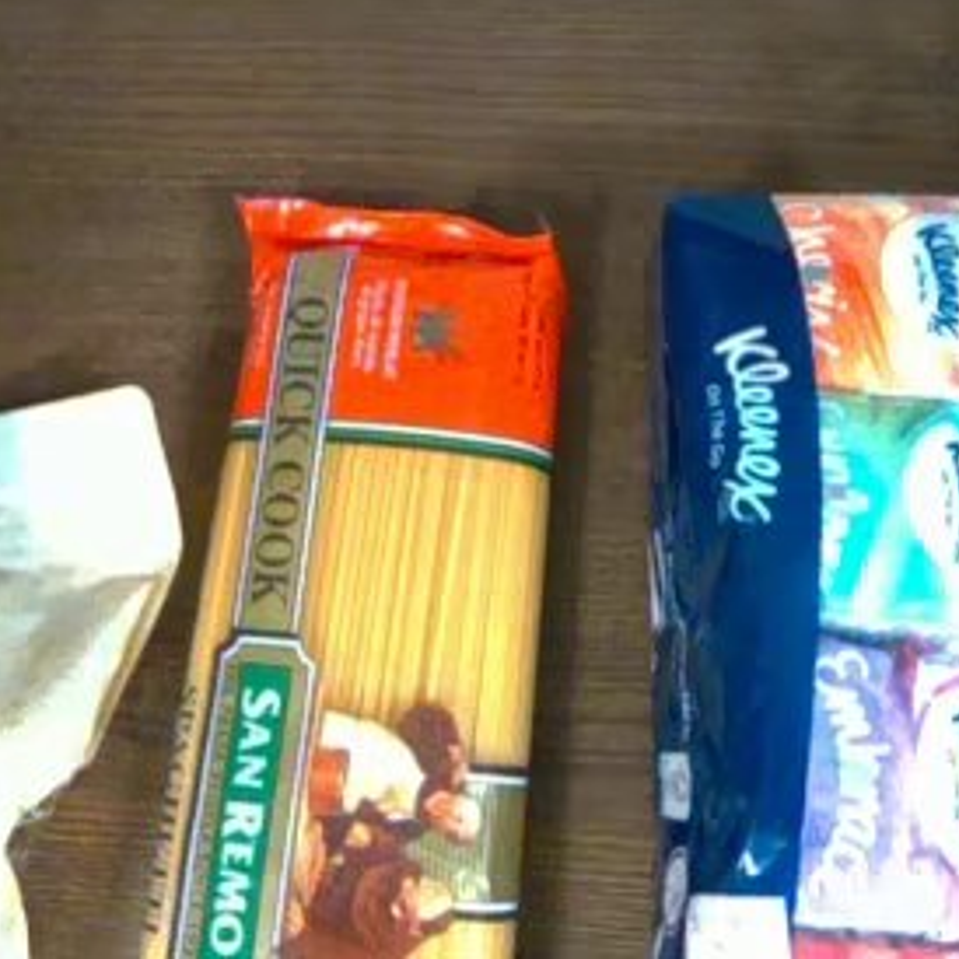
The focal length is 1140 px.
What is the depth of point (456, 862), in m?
0.250
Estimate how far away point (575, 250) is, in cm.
33.6
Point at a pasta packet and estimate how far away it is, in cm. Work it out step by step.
Pixel: (348, 789)
Opposite edges: (203, 576), (537, 610)
Size in the image = √((537 − 203)² + (610 − 576)²) = 336 px
Real size ≈ 8.2 cm
Depth = focal length × real size ÷ size in the image = 1140 × 8.2 ÷ 336 = 27.8 cm
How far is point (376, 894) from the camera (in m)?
0.247
